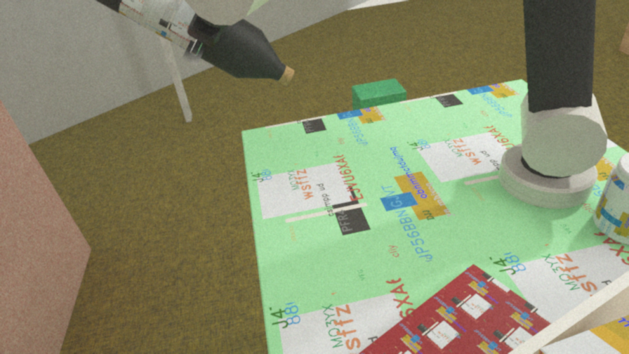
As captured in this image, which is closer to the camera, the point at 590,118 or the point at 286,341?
the point at 286,341

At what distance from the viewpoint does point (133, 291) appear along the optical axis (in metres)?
1.743

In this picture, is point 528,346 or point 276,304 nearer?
point 528,346

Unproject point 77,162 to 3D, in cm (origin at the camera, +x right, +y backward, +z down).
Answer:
(-144.3, -257.7, -8.8)

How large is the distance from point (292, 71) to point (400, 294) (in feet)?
1.333

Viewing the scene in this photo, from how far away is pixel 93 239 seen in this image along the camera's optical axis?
2.014m

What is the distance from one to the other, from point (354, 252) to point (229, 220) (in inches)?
61.08

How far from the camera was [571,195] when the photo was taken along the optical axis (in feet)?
1.829

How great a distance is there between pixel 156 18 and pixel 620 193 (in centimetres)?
64.6

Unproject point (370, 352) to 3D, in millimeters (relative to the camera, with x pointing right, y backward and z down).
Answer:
(55, -420, 174)

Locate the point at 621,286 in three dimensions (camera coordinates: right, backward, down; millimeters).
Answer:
(203, -279, 72)

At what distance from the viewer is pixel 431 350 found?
16.38 inches

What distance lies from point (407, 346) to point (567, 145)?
32.0 cm

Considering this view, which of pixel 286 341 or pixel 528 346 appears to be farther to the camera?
pixel 286 341

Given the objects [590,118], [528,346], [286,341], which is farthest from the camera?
[590,118]

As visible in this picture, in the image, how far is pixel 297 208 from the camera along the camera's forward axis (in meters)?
0.628

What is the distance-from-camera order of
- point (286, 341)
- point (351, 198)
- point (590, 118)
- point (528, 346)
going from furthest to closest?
point (351, 198), point (590, 118), point (286, 341), point (528, 346)

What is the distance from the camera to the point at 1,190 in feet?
4.586

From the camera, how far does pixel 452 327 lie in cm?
43.3

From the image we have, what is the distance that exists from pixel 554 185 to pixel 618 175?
78 millimetres

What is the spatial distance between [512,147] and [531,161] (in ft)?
0.293

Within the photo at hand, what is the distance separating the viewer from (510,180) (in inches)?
23.42

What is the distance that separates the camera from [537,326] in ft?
1.393
